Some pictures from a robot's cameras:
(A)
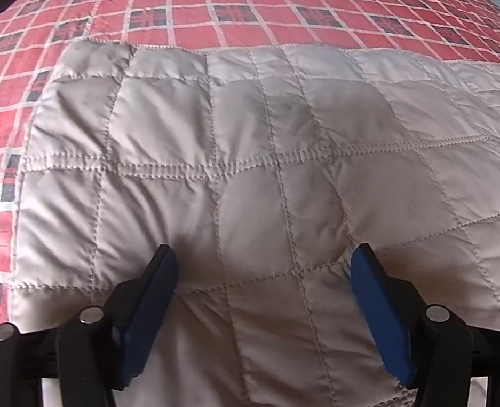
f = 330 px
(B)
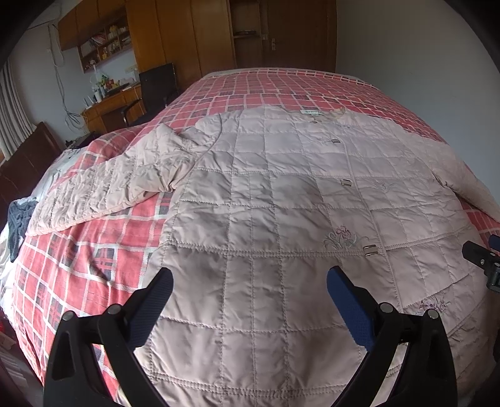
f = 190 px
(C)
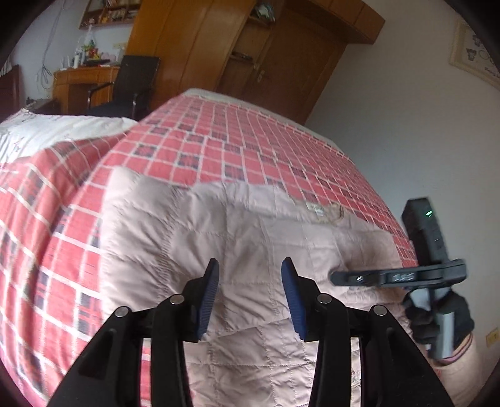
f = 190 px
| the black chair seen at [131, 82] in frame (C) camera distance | 127cm. |
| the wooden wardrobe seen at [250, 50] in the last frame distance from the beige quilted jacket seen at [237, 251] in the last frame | 219cm. |
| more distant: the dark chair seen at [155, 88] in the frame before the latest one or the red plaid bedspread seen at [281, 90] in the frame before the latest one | The dark chair. |
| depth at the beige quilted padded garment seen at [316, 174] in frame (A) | 14cm. |
